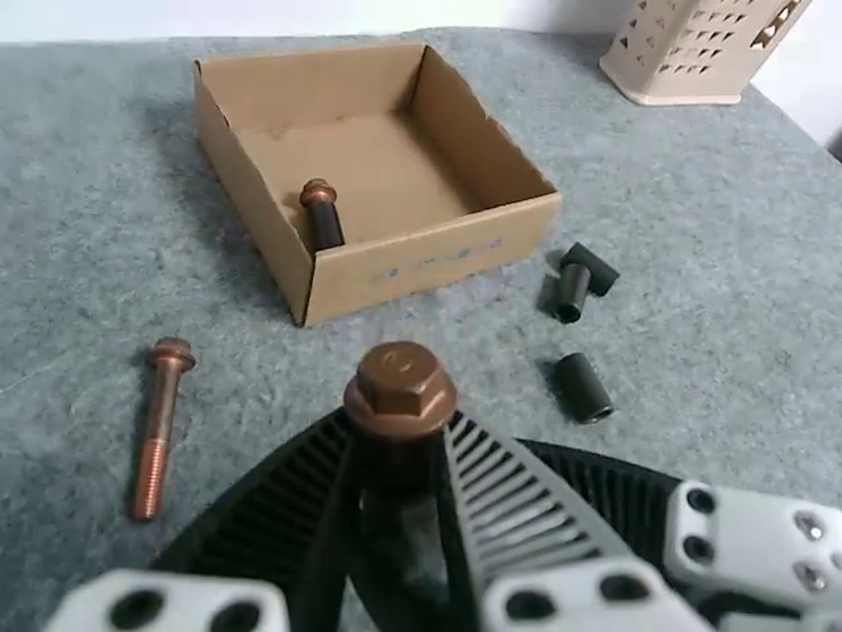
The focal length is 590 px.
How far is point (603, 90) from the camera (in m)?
0.514
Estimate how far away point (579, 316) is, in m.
0.335
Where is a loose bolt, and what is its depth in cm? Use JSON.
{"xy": [155, 441], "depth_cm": 23.6}
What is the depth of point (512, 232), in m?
0.324
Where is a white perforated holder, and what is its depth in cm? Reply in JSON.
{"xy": [691, 45], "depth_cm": 47.8}
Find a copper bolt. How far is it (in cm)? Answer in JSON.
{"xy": [397, 385], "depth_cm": 11.4}
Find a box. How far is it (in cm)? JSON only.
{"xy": [434, 263], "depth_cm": 30.7}
